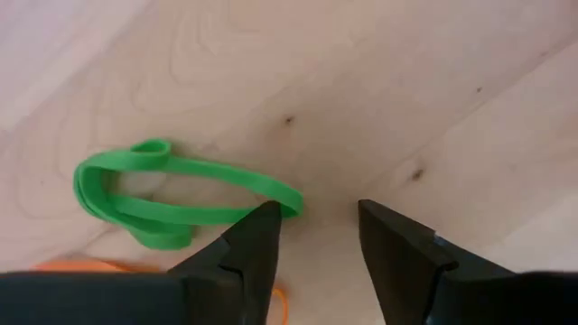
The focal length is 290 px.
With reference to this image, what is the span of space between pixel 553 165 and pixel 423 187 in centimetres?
4.8

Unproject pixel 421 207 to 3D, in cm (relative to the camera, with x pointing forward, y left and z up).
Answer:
(10.8, -4.8, -1.6)

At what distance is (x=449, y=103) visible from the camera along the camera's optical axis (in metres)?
0.104

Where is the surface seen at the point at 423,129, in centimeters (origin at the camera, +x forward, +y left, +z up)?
(10.5, -4.7, 1.3)

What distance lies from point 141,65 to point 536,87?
0.462 feet

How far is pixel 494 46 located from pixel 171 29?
0.372 feet

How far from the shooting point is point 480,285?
1.84 inches

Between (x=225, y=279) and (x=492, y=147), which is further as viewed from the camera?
(x=492, y=147)

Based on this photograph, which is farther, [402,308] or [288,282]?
[288,282]

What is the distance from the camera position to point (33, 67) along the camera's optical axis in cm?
10.4

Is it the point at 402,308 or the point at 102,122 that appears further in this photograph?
the point at 102,122

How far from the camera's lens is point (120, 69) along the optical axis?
10.4 cm

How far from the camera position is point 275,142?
106 mm

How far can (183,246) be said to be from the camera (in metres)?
0.110

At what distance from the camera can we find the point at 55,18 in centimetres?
10.2

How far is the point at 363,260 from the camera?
111 mm

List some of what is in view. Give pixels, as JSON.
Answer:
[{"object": "green rubber band", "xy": [172, 195]}]

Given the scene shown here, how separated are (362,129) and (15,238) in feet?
0.452
